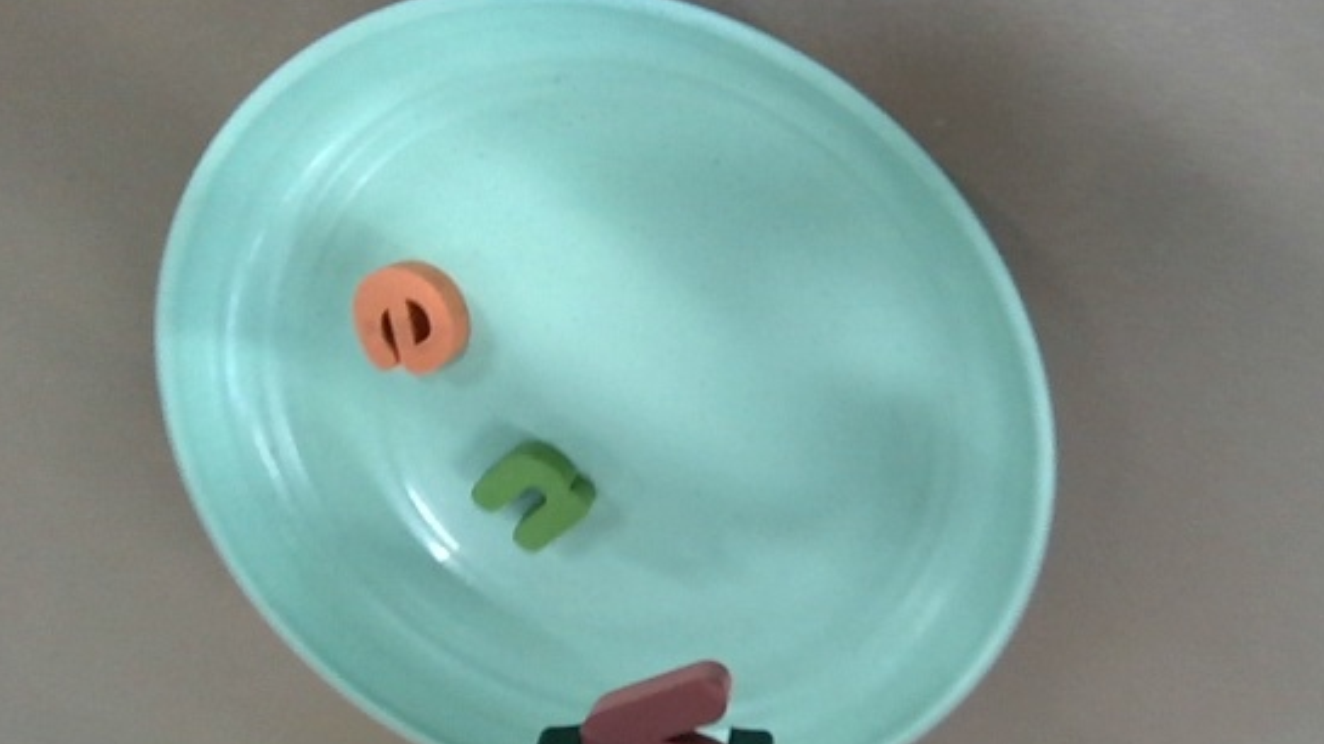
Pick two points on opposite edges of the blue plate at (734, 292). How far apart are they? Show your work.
Physical size ≈ 19.2 cm
Edges: (158, 362), (1048, 409)
Apparent size = √((1048 − 158)² + (409 − 362)²) = 891 px
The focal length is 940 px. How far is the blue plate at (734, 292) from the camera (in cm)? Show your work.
Depth = focal length × physical size ÷ apparent size = 940 × 19.2 ÷ 891 = 20.3 cm
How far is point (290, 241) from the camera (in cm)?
20.8
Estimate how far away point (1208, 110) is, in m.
0.175
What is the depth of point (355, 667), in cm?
25.0
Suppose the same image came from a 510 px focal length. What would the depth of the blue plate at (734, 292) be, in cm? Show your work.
Depth = focal length × physical size ÷ apparent size = 510 × 19.2 ÷ 891 = 11.0 cm
